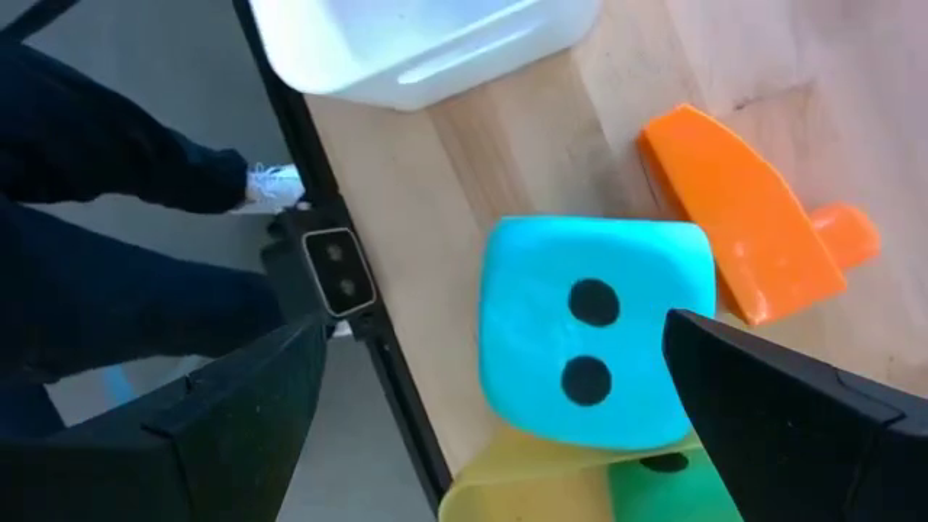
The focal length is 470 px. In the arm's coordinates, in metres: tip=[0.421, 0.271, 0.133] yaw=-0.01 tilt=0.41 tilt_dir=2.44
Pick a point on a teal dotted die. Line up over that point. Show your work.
Teal dotted die: at (587, 276)
Where the gripper would land: (546, 298)
Offset right in the picture ~ 0.013 m
Offset up in the picture ~ 0.008 m
Picture right, in the arm's axes = (cos(yaw), sin(yaw)) = (cos(-0.01), sin(-0.01)) = (1.000, -0.010)
Picture up, in the arm's axes = (-sin(yaw), cos(yaw)) = (0.010, 1.000)
Move = offset right * picture right + offset up * picture up = 0.013 * (1.000, -0.010) + 0.008 * (0.010, 1.000) = (0.013, 0.008) m
Goal = tip + move = (0.421, 0.271) + (0.013, 0.008) = (0.434, 0.279) m
Length of the move = sqrt(0.013**2 + 0.008**2) = 0.015 m
Lined up to begin with (within 0.02 m)? 0.015 < 0.02, so yes
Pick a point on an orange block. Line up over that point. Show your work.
Orange block: at (785, 251)
Where the gripper would land: (546, 298)
Offset right in the picture ~ 0.086 m
Offset up in the picture ~ 0.015 m
Picture right, in the arm's axes = (cos(yaw), sin(yaw)) = (cos(-0.01), sin(-0.01)) = (1.000, -0.010)
Picture up, in the arm's axes = (-sin(yaw), cos(yaw)) = (0.010, 1.000)
Move = offset right * picture right + offset up * picture up = 0.086 * (1.000, -0.010) + 0.015 * (0.010, 1.000) = (0.086, 0.014) m
Goal = tip + move = (0.421, 0.271) + (0.086, 0.014) = (0.507, 0.285) m
Length of the move = sqrt(0.086**2 + 0.014**2) = 0.087 m
Lined up to begin with (within 0.02 m)? 0.087 >= 0.02, so no
